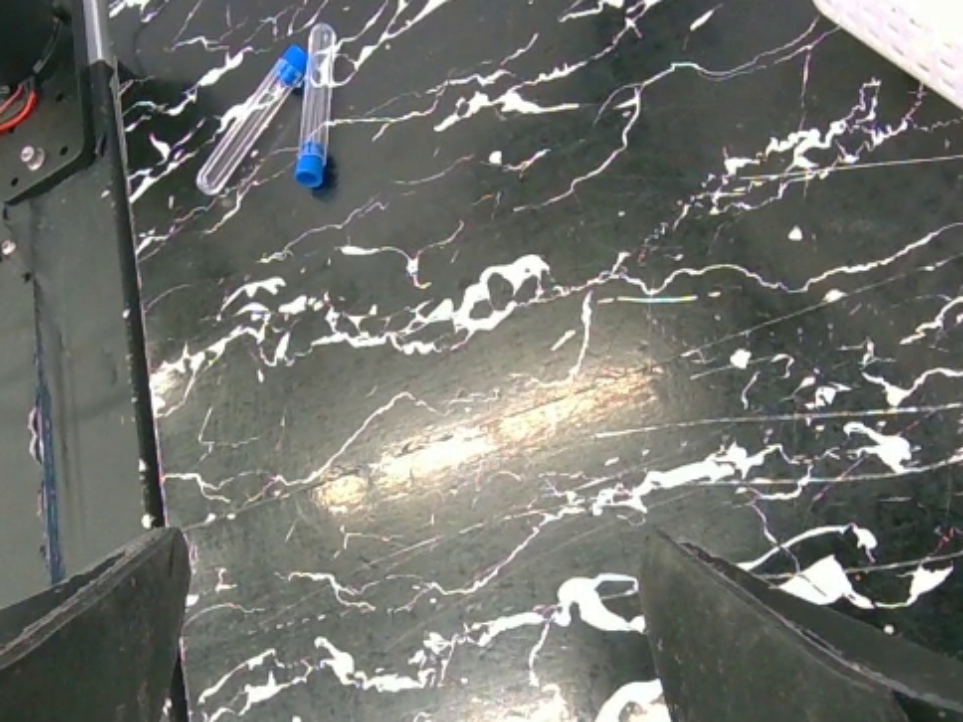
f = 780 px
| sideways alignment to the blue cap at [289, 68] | Left by 0.06 meters. |
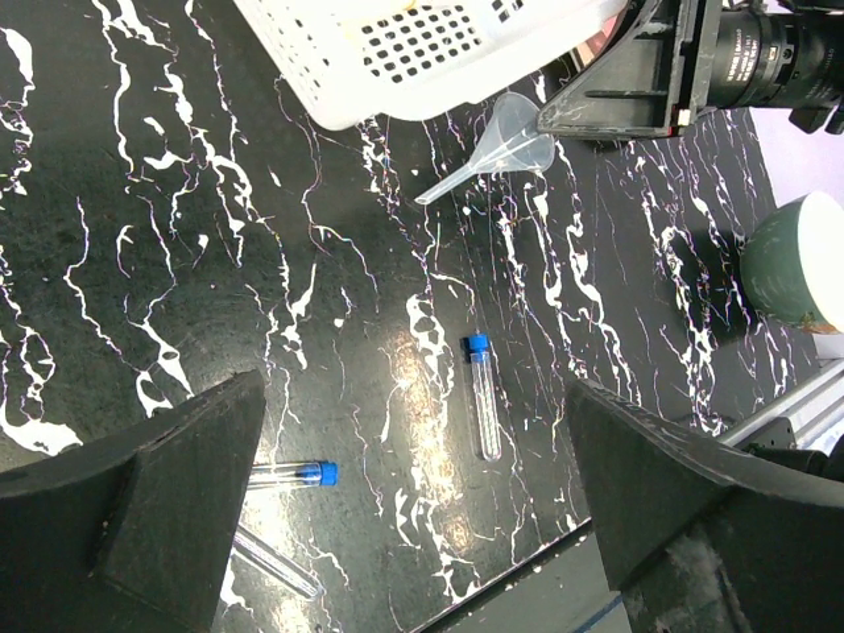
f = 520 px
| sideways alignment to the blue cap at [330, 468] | Left by 0.05 meters. |
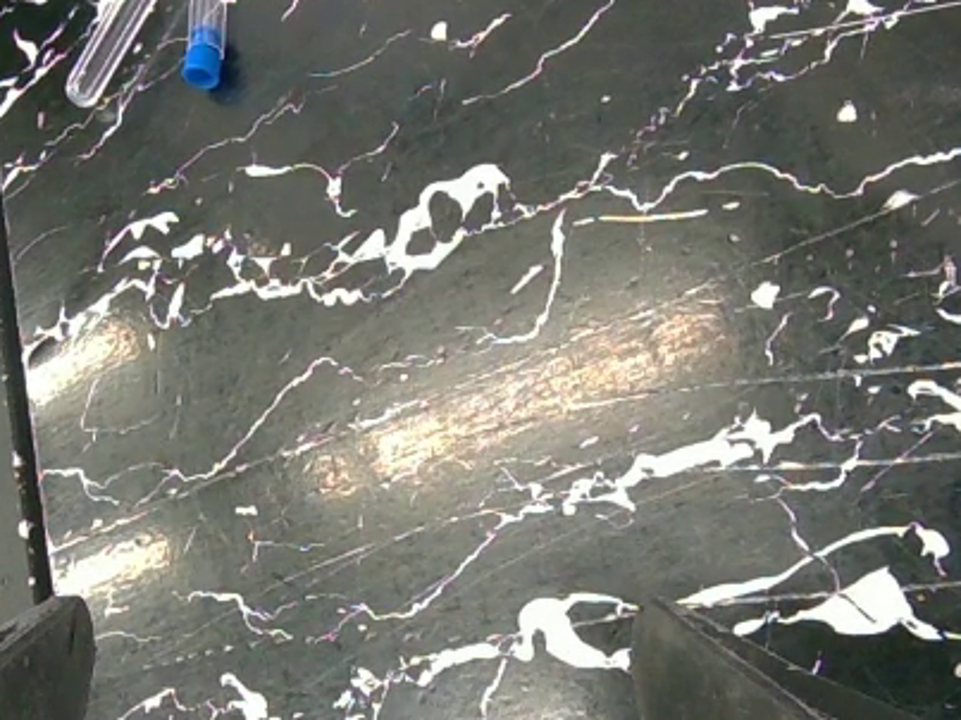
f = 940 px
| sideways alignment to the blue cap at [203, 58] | Left by 0.06 meters. |
